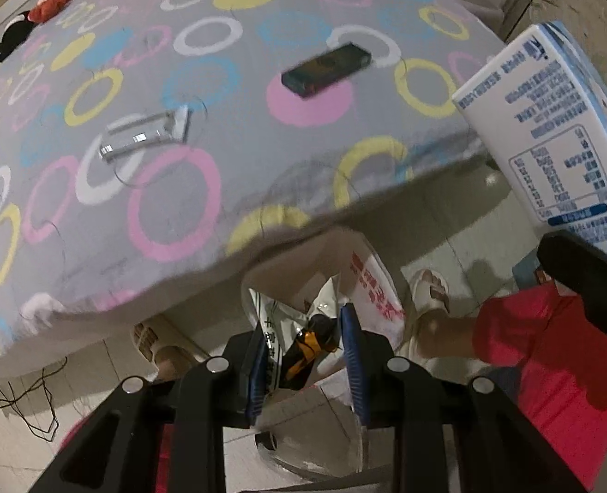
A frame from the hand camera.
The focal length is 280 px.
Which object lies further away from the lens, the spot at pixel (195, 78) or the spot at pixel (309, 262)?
the spot at pixel (309, 262)
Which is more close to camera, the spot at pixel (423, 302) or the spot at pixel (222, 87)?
the spot at pixel (222, 87)
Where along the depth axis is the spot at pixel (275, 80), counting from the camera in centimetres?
about 28.1cm
